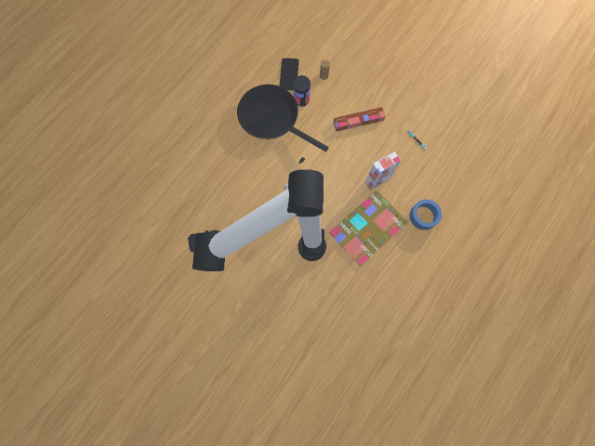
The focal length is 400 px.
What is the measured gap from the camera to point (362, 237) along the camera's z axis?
1486 mm

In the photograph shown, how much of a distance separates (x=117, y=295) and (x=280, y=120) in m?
0.901

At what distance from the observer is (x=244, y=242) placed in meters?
0.946

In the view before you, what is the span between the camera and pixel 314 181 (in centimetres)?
86.4

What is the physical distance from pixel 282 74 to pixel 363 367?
117.8cm

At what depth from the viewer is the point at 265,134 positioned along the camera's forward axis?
160.0 cm

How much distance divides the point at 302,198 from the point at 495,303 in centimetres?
97.3

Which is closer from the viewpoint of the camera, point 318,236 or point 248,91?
point 318,236

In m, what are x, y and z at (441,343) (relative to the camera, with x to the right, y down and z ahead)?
(0.500, 0.419, 1.404)

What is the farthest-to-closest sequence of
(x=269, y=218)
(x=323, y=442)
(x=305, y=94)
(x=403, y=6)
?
(x=403, y=6), (x=305, y=94), (x=323, y=442), (x=269, y=218)

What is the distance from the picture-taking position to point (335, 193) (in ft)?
5.060

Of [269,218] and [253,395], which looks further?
[253,395]

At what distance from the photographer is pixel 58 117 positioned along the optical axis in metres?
1.624

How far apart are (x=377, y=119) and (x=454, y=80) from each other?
1.251 ft

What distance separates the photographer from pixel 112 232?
150.5cm

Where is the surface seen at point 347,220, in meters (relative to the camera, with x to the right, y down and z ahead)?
(0.185, -0.009, 1.502)

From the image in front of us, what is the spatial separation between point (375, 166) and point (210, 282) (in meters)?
0.711

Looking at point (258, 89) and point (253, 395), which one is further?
point (258, 89)

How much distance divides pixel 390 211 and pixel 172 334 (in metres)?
0.904

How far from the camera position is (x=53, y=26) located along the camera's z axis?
173.3 centimetres

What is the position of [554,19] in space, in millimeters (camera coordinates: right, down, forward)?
(1107, -875, 1739)

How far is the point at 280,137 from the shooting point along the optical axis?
160.2 cm

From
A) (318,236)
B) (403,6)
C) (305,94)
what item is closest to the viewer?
(318,236)
